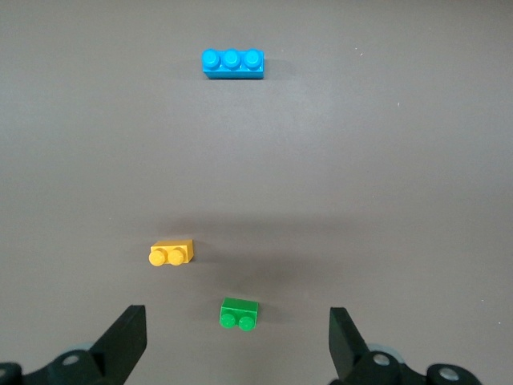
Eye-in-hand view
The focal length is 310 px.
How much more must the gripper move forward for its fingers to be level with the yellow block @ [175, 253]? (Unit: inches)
about 13.2in
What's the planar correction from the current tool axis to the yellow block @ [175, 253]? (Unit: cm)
12.6cm to the left, 6.0cm down
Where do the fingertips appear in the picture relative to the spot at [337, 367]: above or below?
above
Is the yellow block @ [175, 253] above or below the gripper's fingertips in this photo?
above
